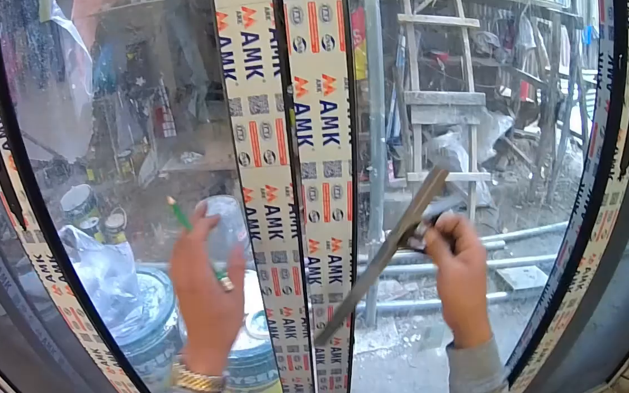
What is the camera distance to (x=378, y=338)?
143.9 centimetres

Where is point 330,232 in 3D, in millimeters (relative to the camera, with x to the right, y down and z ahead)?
(22, 47, 447)

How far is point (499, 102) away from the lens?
3044 millimetres

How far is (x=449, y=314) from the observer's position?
1.146ft

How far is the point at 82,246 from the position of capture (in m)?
0.658

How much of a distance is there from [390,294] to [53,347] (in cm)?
148.9

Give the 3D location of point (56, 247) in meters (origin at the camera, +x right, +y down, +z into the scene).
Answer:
(-0.356, 0.072, 0.375)

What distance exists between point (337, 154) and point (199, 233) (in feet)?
0.588

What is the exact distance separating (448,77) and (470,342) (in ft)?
7.898

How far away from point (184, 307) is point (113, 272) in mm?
474

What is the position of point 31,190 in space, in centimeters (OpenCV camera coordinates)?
(-35.9, -0.8, 32.8)

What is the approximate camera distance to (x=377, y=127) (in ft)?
3.402

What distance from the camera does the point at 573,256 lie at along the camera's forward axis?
0.440 metres

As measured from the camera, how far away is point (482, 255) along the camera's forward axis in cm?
35.4

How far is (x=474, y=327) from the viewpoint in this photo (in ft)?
1.090

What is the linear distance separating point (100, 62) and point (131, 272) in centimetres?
172.5

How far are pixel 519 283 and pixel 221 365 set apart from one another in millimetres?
1642

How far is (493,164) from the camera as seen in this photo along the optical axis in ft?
8.815
